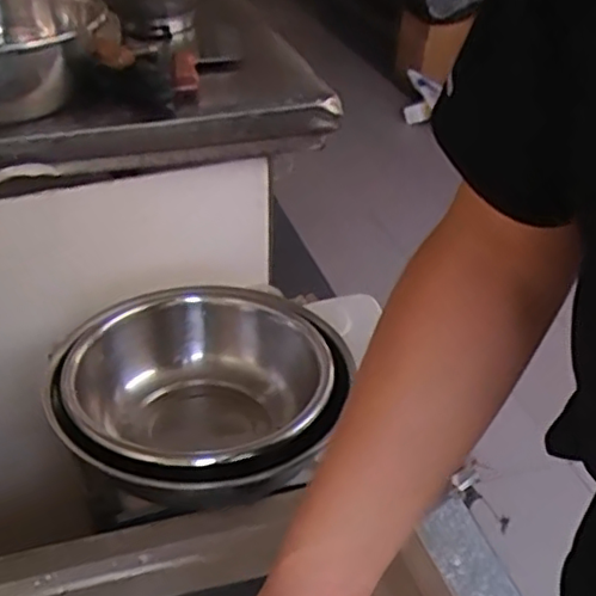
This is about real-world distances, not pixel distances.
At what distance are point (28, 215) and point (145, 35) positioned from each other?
0.406m

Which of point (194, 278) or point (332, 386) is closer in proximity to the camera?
point (332, 386)

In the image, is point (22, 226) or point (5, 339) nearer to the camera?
point (22, 226)

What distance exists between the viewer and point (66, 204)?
2.970 ft

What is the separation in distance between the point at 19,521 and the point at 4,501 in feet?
0.173

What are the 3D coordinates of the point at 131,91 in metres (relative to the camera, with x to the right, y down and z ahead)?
(-0.201, -0.247, 0.877)

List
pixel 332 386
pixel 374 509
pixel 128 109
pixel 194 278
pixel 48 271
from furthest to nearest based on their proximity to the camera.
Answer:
pixel 194 278, pixel 48 271, pixel 128 109, pixel 332 386, pixel 374 509

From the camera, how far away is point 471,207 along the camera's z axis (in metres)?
0.459

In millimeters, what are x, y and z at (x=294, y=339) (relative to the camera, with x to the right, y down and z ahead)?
(-4, 46, 768)

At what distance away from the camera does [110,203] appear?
93.4 centimetres

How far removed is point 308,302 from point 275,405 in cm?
31.4

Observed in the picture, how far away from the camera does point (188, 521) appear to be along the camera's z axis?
62.5 centimetres

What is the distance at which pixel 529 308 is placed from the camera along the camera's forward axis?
18.30 inches

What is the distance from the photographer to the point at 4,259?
91.3cm

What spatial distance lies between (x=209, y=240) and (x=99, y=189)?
0.650 ft

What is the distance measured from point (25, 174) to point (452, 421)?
633 millimetres

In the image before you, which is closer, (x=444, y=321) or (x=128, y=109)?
(x=444, y=321)

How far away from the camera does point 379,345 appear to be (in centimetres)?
46.0

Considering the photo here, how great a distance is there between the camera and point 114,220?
3.143 feet

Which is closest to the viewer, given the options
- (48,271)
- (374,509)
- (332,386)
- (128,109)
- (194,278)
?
(374,509)

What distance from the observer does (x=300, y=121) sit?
0.915 meters

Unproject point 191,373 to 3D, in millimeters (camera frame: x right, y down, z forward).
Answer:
(-136, 96, 900)

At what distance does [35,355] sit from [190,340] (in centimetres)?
29.8
